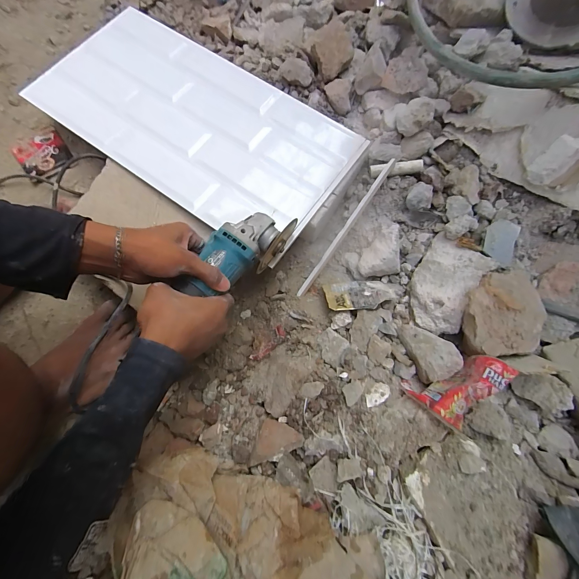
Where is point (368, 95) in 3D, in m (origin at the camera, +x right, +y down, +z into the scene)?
(0.153, -0.376, 0.571)

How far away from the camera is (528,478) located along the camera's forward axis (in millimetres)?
344

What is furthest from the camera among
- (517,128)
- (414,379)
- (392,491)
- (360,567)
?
(517,128)

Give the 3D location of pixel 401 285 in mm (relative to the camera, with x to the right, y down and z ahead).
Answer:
(188, -7, 494)

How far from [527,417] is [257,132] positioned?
1.972ft

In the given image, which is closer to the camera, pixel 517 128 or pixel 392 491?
pixel 392 491

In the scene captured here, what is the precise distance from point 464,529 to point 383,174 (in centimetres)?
49.8

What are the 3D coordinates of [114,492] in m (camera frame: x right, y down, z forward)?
(-0.162, 0.189, 0.273)

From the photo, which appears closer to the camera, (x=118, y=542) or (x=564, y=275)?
(x=118, y=542)

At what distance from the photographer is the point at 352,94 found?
1.982ft

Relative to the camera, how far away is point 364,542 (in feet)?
0.972

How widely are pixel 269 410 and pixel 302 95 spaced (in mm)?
614

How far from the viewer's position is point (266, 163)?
520mm

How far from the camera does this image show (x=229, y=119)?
540 millimetres

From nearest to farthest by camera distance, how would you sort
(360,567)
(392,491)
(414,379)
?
(360,567) → (392,491) → (414,379)

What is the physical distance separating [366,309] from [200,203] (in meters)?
0.321

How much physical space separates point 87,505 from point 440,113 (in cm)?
70.1

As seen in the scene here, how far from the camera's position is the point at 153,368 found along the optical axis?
0.296m

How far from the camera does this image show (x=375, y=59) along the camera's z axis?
0.553 m

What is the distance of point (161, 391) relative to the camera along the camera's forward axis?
30.5 cm

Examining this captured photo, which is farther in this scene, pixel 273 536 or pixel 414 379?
pixel 414 379

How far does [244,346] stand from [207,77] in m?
0.514

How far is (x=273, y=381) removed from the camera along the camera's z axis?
436mm
